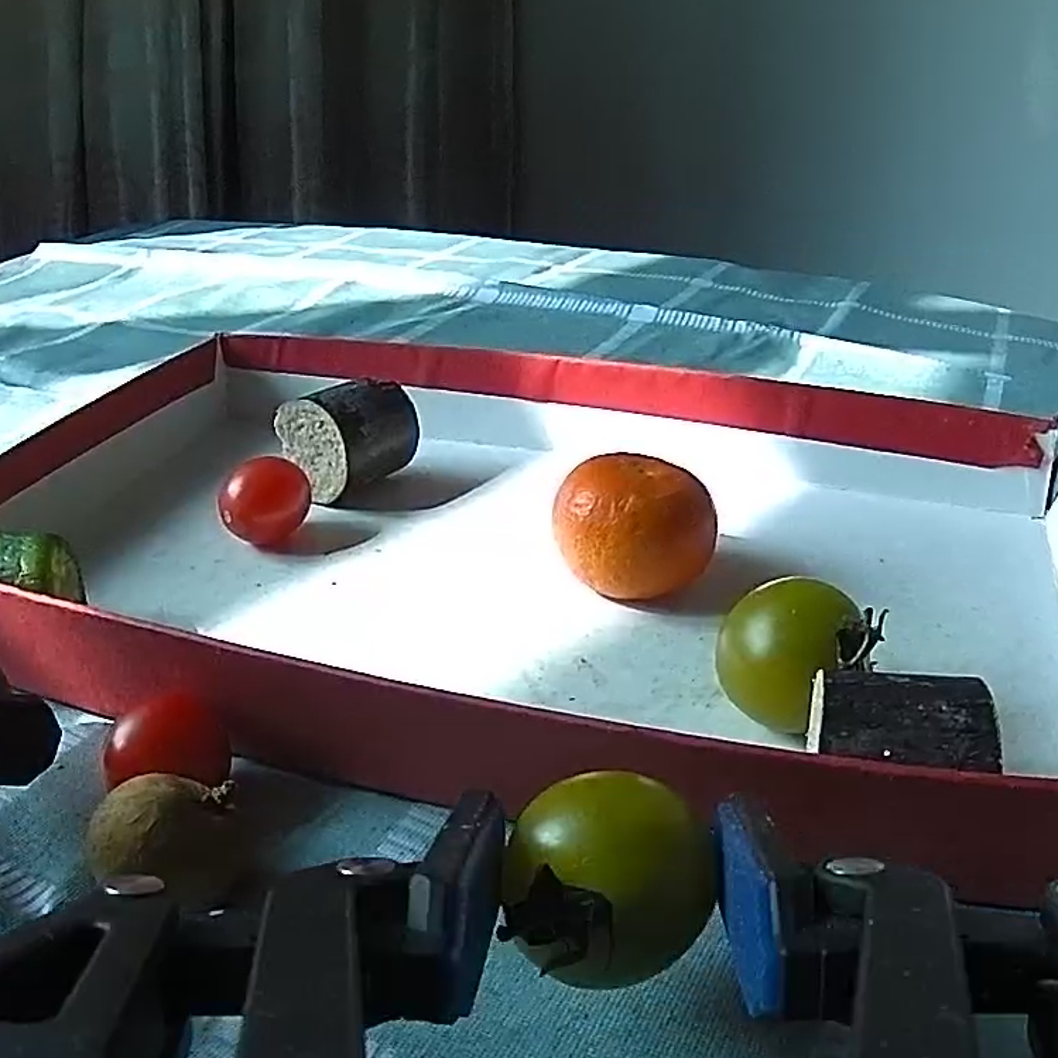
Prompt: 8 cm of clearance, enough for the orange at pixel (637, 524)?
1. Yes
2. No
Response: 1

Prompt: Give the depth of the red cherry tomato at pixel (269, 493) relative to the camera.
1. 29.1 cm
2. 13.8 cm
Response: 1

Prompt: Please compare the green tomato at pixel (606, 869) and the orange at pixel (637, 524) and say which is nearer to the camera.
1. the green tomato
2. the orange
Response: 1

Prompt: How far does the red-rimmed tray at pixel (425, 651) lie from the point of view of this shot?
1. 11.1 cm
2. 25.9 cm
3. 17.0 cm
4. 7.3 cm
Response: 2

